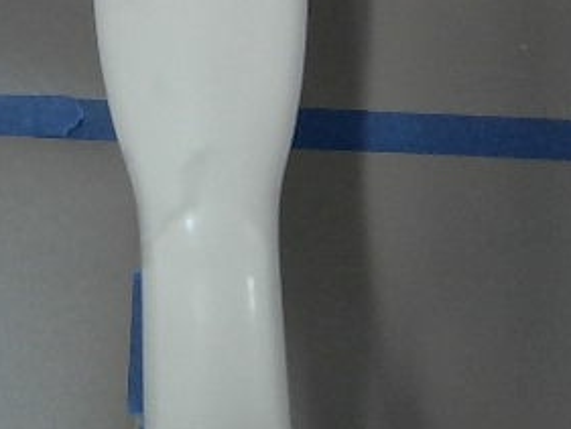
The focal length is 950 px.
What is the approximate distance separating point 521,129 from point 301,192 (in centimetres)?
5.6

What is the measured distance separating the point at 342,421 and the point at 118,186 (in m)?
0.079

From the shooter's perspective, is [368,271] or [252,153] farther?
[368,271]

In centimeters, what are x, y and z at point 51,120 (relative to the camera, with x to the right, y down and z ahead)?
(-5.6, -2.3, 22.4)

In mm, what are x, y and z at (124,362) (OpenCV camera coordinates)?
(-39, 36, 227)

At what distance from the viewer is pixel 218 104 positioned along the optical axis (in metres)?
0.167

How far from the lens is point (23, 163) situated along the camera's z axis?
0.731 feet

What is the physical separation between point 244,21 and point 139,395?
100 millimetres

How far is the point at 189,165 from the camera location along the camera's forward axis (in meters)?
0.163

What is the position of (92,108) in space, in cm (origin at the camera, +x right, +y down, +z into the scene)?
(-4.7, -2.6, 22.5)

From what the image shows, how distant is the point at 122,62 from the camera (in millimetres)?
171

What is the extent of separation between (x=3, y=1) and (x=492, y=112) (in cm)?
12.3

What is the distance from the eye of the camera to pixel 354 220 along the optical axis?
236 millimetres

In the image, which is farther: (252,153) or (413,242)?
(413,242)

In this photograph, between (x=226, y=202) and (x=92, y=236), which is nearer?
(x=226, y=202)

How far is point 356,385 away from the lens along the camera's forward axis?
236mm

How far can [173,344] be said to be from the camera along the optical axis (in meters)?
0.151

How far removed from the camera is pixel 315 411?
23.5 centimetres

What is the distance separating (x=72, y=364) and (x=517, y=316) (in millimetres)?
109

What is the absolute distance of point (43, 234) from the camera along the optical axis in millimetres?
224
